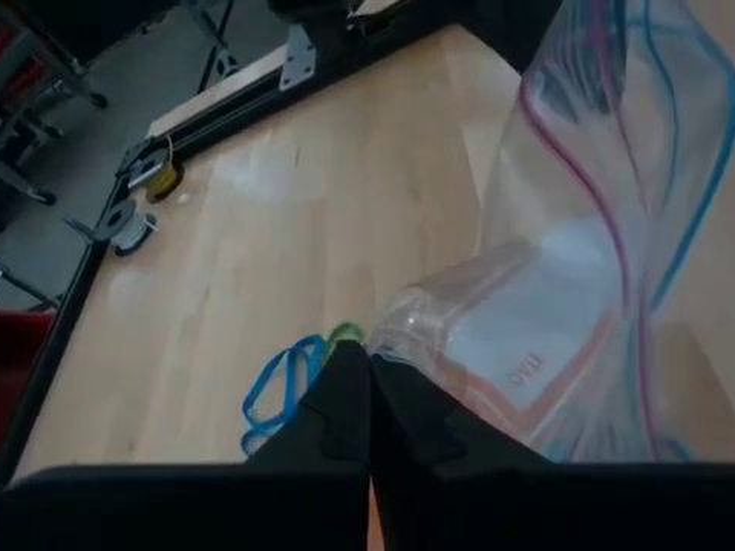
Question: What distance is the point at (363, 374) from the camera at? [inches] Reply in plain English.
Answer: The point at (363, 374) sits 3.5 in from the camera.

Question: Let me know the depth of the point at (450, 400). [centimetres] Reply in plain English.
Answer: Along the camera's viewing axis, the point at (450, 400) is 7.9 cm out.

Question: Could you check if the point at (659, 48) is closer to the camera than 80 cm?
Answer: Yes.

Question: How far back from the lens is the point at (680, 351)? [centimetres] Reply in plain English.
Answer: In this image, the depth of the point at (680, 351) is roughly 25.4 cm.

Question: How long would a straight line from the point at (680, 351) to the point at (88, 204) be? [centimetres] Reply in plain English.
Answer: In the real scene, the point at (680, 351) and the point at (88, 204) are separated by 296.6 cm, point to point.

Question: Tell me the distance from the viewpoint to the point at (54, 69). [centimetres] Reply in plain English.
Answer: From the viewpoint of this photo, the point at (54, 69) is 332.8 cm away.

